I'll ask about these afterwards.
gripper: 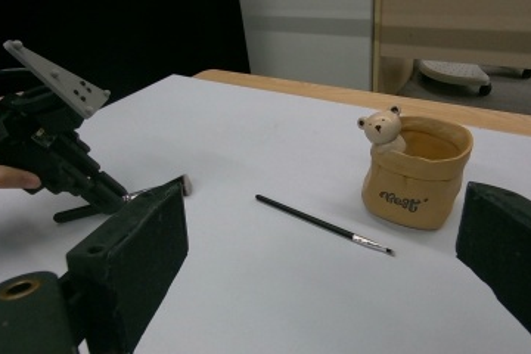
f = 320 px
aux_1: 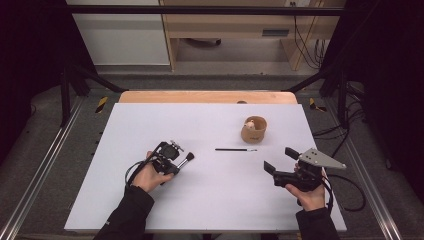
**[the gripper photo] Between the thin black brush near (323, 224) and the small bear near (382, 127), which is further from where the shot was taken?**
The thin black brush

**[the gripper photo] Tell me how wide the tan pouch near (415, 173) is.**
Approx. 0.074 m

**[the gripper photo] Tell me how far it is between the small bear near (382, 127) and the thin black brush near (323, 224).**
Approx. 0.106 m

